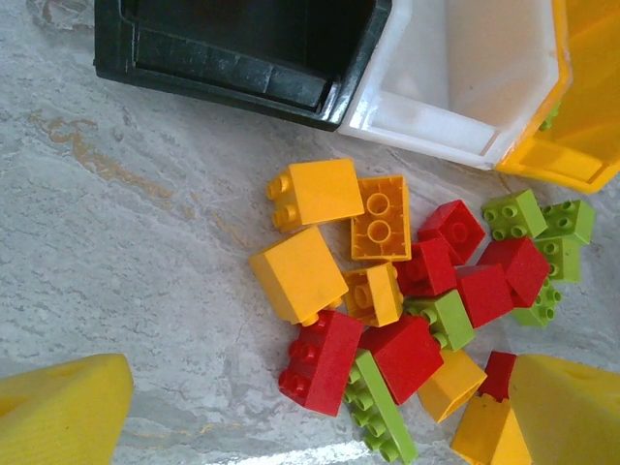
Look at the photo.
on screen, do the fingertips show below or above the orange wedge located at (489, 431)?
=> above
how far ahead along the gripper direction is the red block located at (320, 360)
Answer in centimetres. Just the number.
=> 7.1
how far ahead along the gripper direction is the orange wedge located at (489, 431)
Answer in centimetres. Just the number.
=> 9.1
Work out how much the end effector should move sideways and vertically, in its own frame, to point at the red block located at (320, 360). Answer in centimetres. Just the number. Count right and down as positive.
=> [0.1, 6.3]
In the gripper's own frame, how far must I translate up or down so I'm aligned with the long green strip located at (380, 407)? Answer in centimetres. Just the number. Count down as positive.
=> 9.3
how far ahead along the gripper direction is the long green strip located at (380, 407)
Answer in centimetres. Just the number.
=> 6.8
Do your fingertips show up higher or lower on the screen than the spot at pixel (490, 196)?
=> lower
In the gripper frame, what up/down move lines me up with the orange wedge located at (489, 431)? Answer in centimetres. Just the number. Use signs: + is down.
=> 14.1
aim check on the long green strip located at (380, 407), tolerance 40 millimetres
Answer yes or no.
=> no
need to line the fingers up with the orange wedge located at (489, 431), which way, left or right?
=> right
